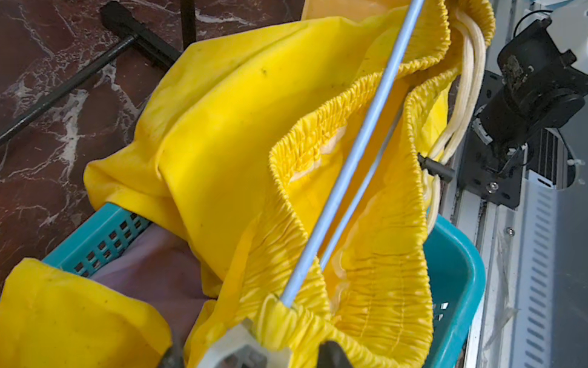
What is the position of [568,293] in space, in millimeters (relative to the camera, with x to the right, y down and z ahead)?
(289, 104, 488)

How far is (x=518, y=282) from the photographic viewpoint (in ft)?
1.582

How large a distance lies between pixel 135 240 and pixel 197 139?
0.109m

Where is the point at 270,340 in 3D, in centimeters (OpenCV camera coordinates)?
(-0.6, 3.3, 10.0)

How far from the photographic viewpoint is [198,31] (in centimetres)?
54.5

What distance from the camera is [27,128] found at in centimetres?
42.7

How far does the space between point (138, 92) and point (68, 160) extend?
11.4 cm

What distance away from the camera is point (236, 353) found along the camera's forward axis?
0.324 ft

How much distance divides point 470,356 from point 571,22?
319 millimetres

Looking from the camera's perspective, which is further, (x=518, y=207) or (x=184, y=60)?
(x=518, y=207)

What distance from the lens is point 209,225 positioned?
11.45 inches

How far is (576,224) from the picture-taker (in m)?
0.532

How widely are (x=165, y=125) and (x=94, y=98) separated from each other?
23.2 centimetres

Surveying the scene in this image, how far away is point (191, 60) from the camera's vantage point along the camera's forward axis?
13.30 inches

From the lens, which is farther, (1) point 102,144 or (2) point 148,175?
(1) point 102,144

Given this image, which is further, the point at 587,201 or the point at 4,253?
the point at 587,201

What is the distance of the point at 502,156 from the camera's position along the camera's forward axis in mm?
537
